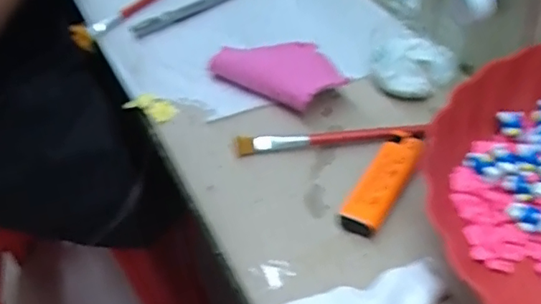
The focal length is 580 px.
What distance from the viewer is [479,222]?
0.326 meters

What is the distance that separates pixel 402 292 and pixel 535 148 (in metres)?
0.123

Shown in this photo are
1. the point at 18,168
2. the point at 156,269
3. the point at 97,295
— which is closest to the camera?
the point at 18,168

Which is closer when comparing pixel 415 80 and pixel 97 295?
pixel 415 80

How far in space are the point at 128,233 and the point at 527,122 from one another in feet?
1.699

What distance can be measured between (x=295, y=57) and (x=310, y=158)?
0.290 feet

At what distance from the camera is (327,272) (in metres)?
0.319

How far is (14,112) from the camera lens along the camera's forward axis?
0.614m

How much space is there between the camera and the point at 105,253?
3.930ft

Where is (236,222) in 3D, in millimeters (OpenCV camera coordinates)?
(-21, 43, 350)

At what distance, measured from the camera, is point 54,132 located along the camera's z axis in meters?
0.624

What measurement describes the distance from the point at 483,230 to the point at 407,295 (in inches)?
2.48

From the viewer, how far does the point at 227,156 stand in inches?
15.15

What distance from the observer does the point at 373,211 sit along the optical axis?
0.331 m

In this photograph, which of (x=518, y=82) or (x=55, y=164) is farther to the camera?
(x=55, y=164)

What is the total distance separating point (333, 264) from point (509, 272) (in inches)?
3.65

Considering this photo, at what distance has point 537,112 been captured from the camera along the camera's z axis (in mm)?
354

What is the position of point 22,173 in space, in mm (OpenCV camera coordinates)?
(-275, 24, 639)

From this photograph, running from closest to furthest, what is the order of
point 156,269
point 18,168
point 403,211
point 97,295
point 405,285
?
1. point 405,285
2. point 403,211
3. point 18,168
4. point 156,269
5. point 97,295

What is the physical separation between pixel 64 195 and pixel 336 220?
0.417m

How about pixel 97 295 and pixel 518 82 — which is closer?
pixel 518 82

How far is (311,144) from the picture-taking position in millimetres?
383

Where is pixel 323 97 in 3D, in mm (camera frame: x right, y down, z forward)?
(39, -40, 418)
